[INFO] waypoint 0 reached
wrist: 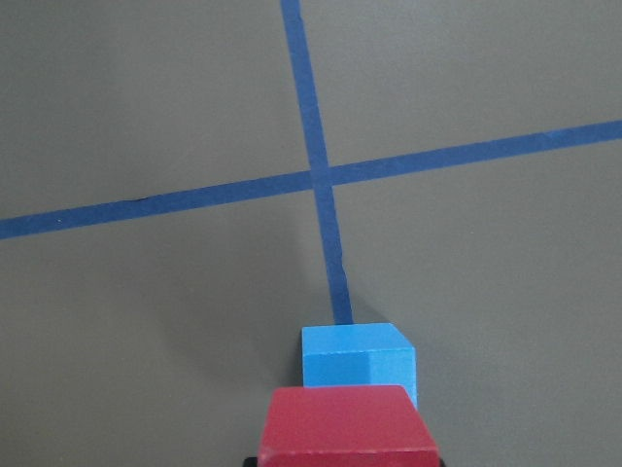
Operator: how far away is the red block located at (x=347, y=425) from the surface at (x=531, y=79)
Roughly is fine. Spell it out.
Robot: two hundred one millimetres
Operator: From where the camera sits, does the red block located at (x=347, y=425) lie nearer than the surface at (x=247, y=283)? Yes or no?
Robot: yes
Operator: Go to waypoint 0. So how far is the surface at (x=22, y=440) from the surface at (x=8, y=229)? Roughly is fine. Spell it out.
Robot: one hundred eleven millimetres
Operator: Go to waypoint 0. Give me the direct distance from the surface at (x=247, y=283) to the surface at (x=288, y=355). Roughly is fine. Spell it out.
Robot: forty-four millimetres
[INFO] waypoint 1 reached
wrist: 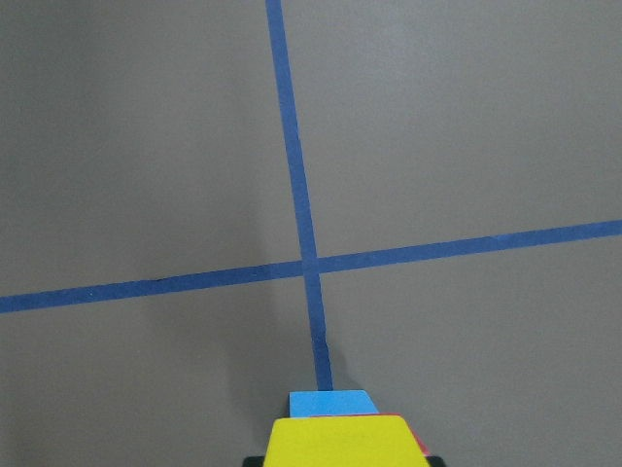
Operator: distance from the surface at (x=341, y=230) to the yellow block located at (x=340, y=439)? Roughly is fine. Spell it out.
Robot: one hundred fifty millimetres
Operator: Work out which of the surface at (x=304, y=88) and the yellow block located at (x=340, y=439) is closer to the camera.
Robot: the yellow block located at (x=340, y=439)
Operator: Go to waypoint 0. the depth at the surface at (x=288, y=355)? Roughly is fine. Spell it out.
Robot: two hundred thirty-nine millimetres
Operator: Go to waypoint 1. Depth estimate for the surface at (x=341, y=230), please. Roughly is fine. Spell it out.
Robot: two hundred ninety millimetres
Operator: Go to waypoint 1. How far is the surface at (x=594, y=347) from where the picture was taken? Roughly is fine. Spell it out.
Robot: two hundred ninety-five millimetres
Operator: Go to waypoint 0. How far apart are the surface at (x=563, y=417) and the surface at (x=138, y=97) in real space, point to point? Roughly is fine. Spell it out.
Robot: two hundred eighty-three millimetres
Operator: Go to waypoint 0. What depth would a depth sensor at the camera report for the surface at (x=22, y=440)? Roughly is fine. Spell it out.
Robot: two hundred thirty-six millimetres
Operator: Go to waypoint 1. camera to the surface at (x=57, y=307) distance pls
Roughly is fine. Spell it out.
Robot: two hundred seventy-eight millimetres
